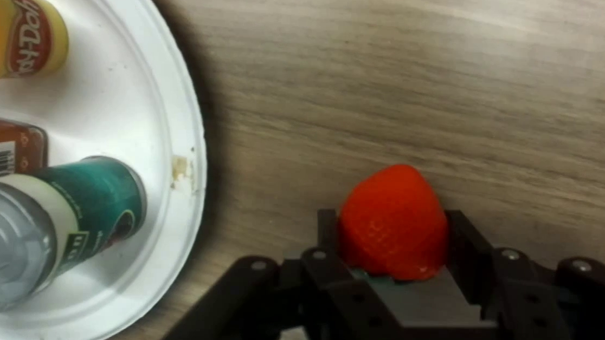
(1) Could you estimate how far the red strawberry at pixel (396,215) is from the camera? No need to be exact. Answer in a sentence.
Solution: In this image, the depth of the red strawberry at pixel (396,215) is roughly 14 centimetres.
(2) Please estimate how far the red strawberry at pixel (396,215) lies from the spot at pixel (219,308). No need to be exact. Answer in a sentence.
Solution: The red strawberry at pixel (396,215) and the spot at pixel (219,308) sit about 7 centimetres from each other.
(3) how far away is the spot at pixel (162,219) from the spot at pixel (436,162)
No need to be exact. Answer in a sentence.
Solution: The real-world distance between the spot at pixel (436,162) and the spot at pixel (162,219) is approximately 13 centimetres.
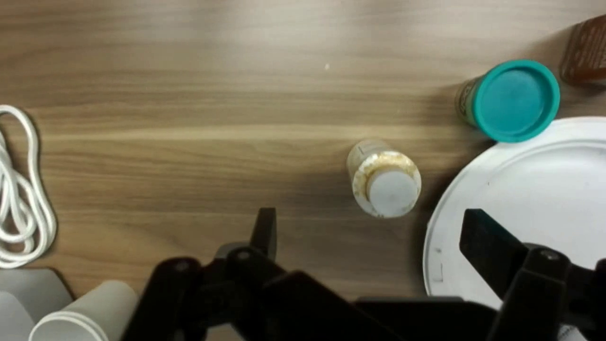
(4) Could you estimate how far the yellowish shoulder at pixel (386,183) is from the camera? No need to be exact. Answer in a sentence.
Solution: In this image, the depth of the yellowish shoulder at pixel (386,183) is roughly 19 centimetres.
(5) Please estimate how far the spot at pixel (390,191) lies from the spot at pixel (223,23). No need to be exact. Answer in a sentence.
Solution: The spot at pixel (390,191) and the spot at pixel (223,23) sit about 19 centimetres from each other.
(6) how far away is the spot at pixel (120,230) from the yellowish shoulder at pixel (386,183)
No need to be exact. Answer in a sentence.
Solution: The real-world distance between the yellowish shoulder at pixel (386,183) and the spot at pixel (120,230) is approximately 25 centimetres.
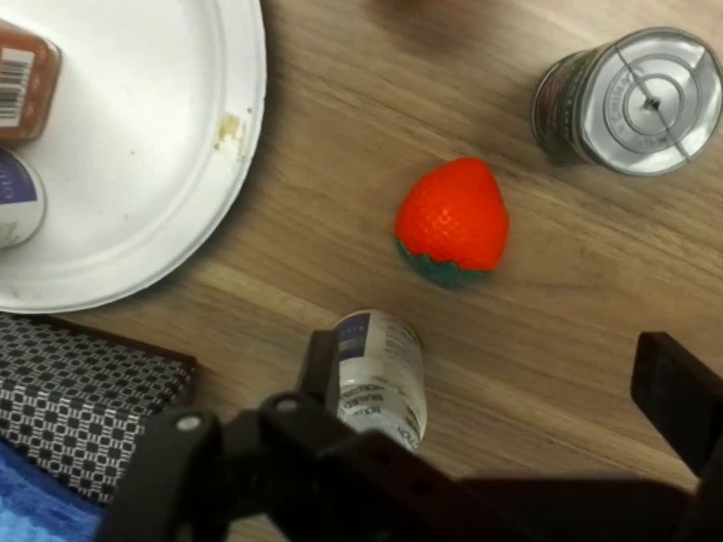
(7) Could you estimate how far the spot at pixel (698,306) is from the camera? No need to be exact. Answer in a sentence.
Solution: In this image, the depth of the spot at pixel (698,306) is roughly 25 centimetres.
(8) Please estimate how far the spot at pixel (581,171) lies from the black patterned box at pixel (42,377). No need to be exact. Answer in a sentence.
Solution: The spot at pixel (581,171) and the black patterned box at pixel (42,377) sit about 24 centimetres from each other.
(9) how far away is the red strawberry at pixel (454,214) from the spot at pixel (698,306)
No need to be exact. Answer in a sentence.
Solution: The real-world distance between the spot at pixel (698,306) and the red strawberry at pixel (454,214) is approximately 13 centimetres.
